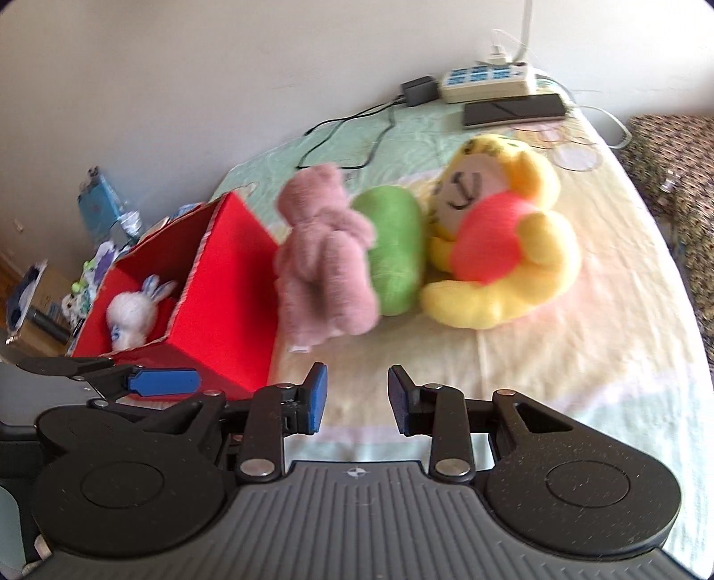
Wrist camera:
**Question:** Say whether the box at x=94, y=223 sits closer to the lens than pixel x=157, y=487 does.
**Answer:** No

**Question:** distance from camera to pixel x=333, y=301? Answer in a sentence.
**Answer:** The depth of pixel x=333, y=301 is 9.4 inches.

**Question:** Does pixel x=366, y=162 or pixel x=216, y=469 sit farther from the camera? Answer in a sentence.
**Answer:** Between pixel x=366, y=162 and pixel x=216, y=469, the one lying at greater depth is pixel x=366, y=162.

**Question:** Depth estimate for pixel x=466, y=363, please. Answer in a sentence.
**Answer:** In this image, the depth of pixel x=466, y=363 is roughly 9.9 inches.

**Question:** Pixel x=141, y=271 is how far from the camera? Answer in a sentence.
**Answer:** From the look of it, pixel x=141, y=271 is 17.8 inches from the camera.

